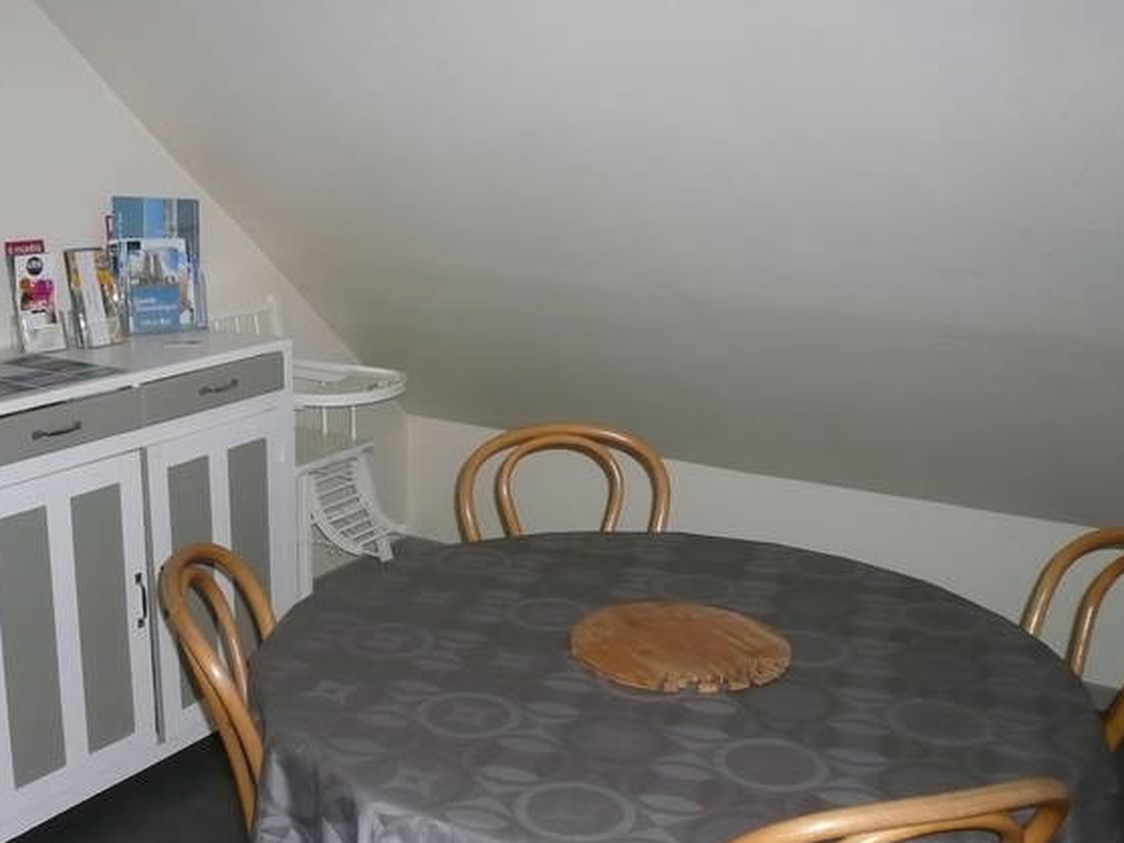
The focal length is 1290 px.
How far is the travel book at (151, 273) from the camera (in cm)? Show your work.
Edge pixels: (156, 196), (156, 333)
Actual size ≈ 32.5 cm
Apparent size = 333 - 196 = 137 px
Distance from the camera = focal length × actual size / apparent size = 1290 × 32.5 / 137 = 306.0 cm
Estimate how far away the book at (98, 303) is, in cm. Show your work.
Edge pixels: (88, 246), (99, 347)
Actual size ≈ 22.6 cm
Apparent size = √((99 - 88)² + (347 - 246)²) = 102 px
Distance from the camera = focal length × actual size / apparent size = 1290 × 22.6 / 102 = 285.8 cm
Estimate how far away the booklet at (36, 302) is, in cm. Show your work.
Edge pixels: (28, 239), (44, 351)
Actual size ≈ 24.6 cm
Apparent size = √((44 - 28)² + (351 - 239)²) = 113 px
Distance from the camera = focal length × actual size / apparent size = 1290 × 24.6 / 113 = 280.8 cm
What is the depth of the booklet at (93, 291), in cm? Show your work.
Edge pixels: (88, 246), (99, 346)
Actual size ≈ 22.5 cm
Apparent size = √((99 - 88)² + (346 - 246)²) = 101 px
Distance from the camera = focal length × actual size / apparent size = 1290 × 22.5 / 101 = 287.4 cm
